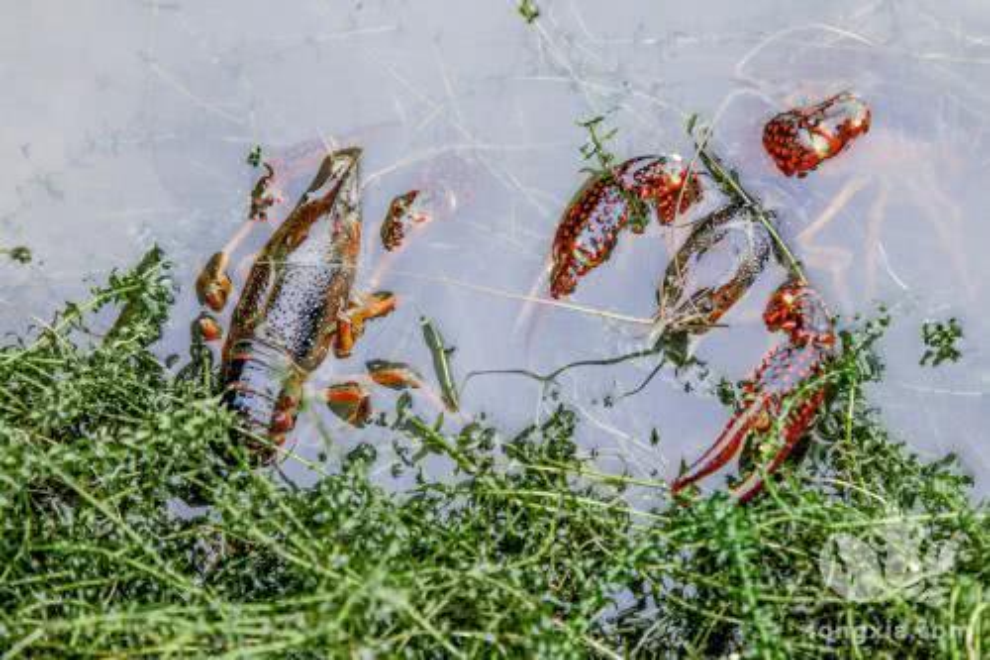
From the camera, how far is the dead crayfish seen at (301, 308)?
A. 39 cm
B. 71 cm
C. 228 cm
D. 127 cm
A

